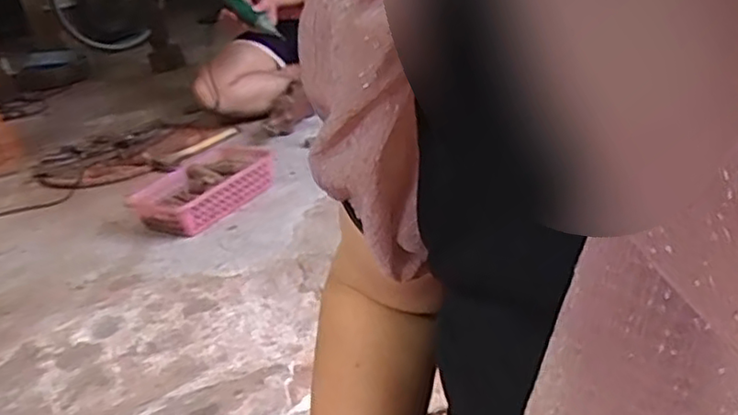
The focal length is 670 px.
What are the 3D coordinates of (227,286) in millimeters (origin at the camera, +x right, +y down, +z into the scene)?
(-264, 148, 1244)

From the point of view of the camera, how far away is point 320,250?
130.5 cm

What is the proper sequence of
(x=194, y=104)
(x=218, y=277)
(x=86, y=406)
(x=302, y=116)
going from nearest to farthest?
(x=86, y=406), (x=218, y=277), (x=302, y=116), (x=194, y=104)

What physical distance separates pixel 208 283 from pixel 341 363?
966mm

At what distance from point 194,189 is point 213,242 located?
0.271m

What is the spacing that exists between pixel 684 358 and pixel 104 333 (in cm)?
115.4

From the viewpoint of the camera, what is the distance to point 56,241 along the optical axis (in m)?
1.613

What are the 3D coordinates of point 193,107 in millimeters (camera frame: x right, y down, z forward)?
(-694, -393, 2635)

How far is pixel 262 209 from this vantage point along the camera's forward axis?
5.040 feet

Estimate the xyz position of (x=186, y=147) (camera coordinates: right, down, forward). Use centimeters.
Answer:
(-56.7, -18.7, 207.9)

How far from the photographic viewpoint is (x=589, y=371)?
0.530 ft

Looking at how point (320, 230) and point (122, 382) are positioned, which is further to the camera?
point (320, 230)

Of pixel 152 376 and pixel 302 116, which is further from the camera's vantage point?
pixel 302 116

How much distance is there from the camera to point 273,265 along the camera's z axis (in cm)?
129.5

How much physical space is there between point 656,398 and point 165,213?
139.5 centimetres

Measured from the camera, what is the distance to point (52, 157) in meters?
2.212

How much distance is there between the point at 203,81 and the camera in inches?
83.75

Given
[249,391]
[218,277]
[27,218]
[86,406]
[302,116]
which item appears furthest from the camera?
[302,116]

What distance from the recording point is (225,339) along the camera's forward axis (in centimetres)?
107.7

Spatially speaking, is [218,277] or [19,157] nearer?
[218,277]

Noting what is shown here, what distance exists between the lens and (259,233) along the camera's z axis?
142.3cm

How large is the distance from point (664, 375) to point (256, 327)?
0.992 metres
